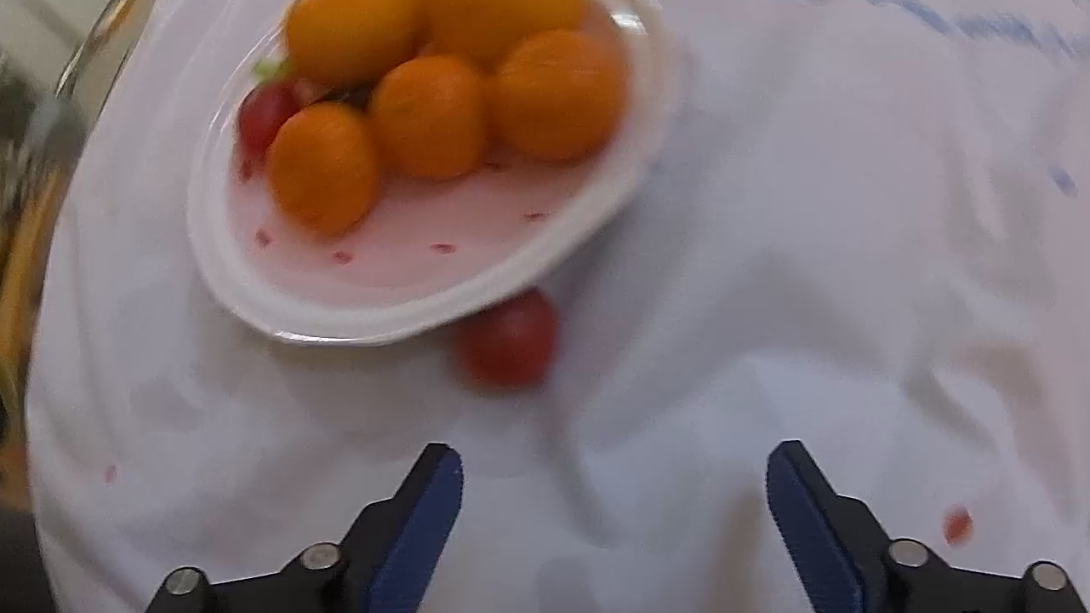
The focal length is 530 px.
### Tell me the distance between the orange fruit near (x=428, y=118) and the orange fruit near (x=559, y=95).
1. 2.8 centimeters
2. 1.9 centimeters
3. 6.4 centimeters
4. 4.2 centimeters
4

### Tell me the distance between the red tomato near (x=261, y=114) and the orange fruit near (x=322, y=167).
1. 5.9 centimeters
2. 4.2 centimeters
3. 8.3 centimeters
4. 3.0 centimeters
1

